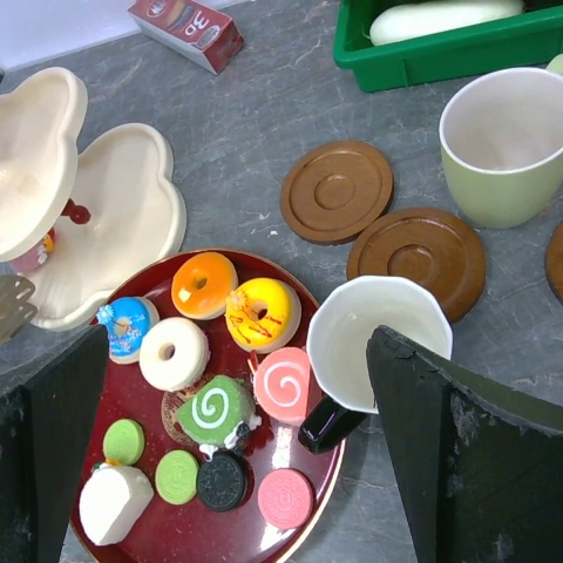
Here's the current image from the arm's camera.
width (the pink sweet at pixel column 284, row 495):
2 inches
the pink sweet at pixel column 284, row 495 depth estimate:
14 inches
lens-to-pale green mug distance:
14 inches
